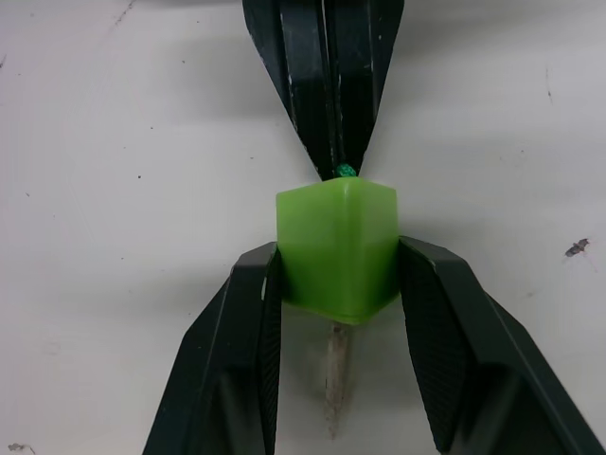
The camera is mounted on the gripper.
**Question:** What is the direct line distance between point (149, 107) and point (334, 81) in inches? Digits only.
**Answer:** 2.3

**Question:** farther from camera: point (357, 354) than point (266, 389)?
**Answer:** Yes

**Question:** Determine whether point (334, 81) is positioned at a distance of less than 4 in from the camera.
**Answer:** Yes

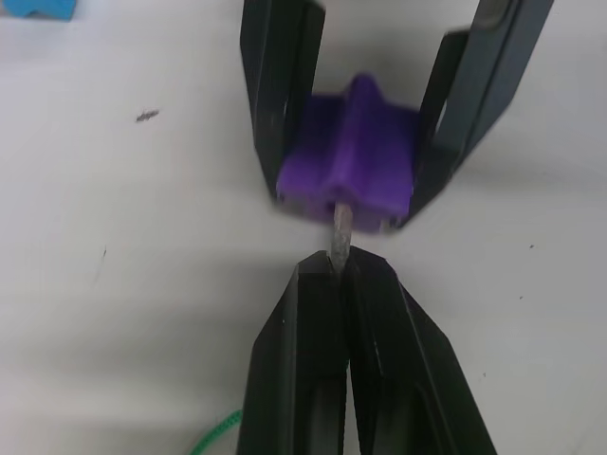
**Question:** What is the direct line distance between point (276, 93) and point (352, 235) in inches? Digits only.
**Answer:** 1.7

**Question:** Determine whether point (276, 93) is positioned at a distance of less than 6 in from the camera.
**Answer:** Yes

